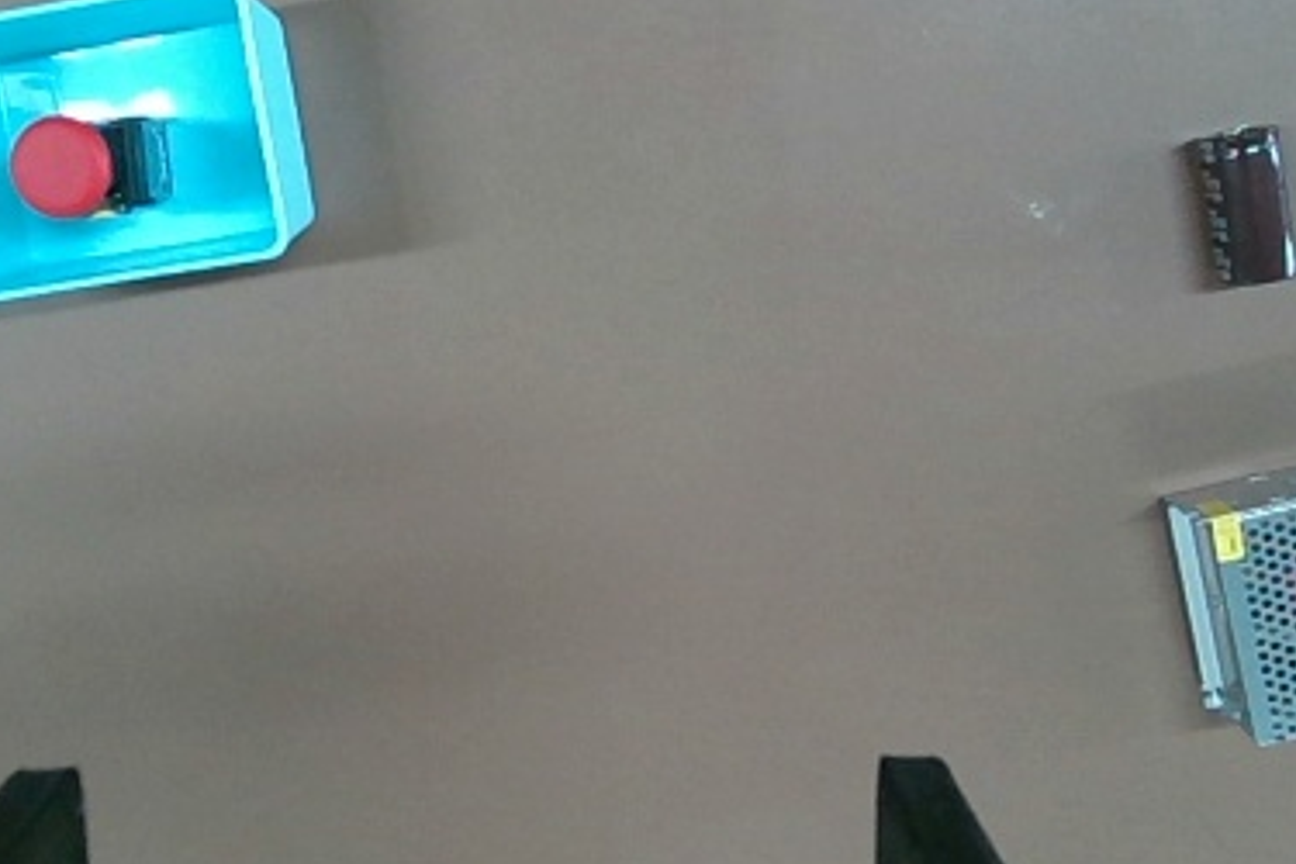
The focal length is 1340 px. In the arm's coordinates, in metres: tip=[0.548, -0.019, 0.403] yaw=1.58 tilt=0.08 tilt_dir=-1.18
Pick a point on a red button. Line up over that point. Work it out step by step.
Red button: pixel (60, 160)
Where the gripper would land: (626, 317)
Offset right in the picture ≈ -0.209 m
Offset up in the picture ≈ 0.073 m
Picture right, in the arm's axes = (cos(yaw), sin(yaw)) = (cos(1.58), sin(1.58)) = (-0.009, 1.000)
Picture up, in the arm's axes = (-sin(yaw), cos(yaw)) = (-1.000, -0.009)
Move = offset right * picture right + offset up * picture up = -0.209 * (-0.009, 1.000) + 0.073 * (-1.000, -0.009) = (-0.071, -0.210) m
Goal = tip + move = (0.548, -0.019) + (-0.071, -0.210) = (0.477, -0.229) m
Length of the move = sqrt((-0.071)^2 + (-0.210)^2) = 0.222 m
Lined up already (within 0.02 m)? 0.222 >= 0.02, so no
